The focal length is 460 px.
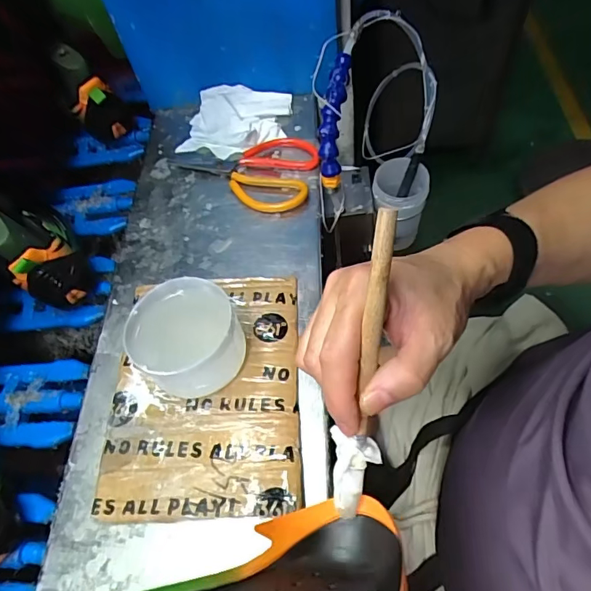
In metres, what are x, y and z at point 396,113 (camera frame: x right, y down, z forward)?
(0.295, -0.531, 1.353)

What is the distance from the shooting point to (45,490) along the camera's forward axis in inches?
26.16

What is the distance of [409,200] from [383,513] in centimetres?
44.5

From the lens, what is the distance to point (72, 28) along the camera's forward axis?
716 millimetres

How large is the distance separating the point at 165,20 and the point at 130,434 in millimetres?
534

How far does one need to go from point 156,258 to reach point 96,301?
0.331 ft

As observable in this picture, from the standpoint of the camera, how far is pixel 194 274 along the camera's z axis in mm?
532

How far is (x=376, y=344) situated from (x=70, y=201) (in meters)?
0.603

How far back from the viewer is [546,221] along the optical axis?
319 mm

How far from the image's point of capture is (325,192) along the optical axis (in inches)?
23.52

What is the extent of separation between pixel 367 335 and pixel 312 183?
0.380 meters

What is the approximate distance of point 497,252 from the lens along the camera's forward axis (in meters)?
0.302

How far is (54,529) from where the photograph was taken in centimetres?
40.4

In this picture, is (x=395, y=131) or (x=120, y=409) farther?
(x=395, y=131)

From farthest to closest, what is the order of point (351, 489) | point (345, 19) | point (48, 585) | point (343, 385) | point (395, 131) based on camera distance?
point (395, 131) > point (345, 19) > point (48, 585) > point (351, 489) > point (343, 385)

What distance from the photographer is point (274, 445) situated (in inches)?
15.75

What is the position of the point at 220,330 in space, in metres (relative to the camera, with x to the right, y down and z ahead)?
(-0.071, 0.033, 0.438)

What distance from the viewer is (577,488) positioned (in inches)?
9.91

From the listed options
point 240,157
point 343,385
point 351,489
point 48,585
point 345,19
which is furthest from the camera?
point 345,19

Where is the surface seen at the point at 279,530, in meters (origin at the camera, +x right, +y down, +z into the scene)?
(-0.009, 0.136, 0.267)

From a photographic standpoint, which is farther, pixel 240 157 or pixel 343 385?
pixel 240 157

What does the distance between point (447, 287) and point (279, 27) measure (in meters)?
0.550
